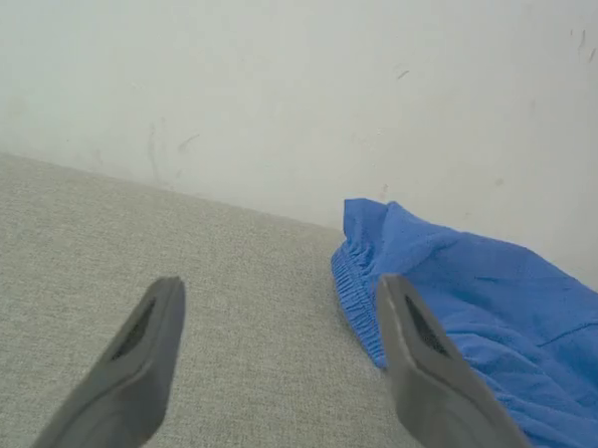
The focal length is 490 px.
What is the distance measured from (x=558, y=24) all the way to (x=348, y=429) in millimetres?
450

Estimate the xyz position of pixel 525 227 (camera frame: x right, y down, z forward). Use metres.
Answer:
(0.272, 0.005, 0.604)

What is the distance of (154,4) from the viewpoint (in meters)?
0.471

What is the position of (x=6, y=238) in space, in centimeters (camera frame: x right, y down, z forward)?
(-17.3, 0.9, 29.3)

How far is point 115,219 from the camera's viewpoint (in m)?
0.345

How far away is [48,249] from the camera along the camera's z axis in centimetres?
29.4

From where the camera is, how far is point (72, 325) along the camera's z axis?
244 mm

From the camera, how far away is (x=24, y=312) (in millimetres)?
244

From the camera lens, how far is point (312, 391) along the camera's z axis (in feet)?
0.808

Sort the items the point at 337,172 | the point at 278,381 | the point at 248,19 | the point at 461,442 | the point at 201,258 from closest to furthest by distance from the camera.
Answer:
the point at 461,442
the point at 278,381
the point at 201,258
the point at 248,19
the point at 337,172

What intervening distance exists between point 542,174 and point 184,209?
40.9cm

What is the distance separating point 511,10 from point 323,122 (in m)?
0.211

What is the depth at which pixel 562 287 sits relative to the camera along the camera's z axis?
321mm

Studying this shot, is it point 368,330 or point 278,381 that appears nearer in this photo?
point 278,381

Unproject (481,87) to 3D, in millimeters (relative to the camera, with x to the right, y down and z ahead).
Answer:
(188, -141, 515)

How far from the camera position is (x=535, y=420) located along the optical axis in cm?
22.0

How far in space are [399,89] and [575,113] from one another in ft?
0.634

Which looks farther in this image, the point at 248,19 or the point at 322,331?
the point at 248,19

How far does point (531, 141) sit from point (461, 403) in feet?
1.769

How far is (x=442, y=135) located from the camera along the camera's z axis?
0.542 metres

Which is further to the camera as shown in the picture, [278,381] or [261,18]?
[261,18]

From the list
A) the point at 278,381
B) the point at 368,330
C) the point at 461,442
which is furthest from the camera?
the point at 368,330

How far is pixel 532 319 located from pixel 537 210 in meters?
0.326
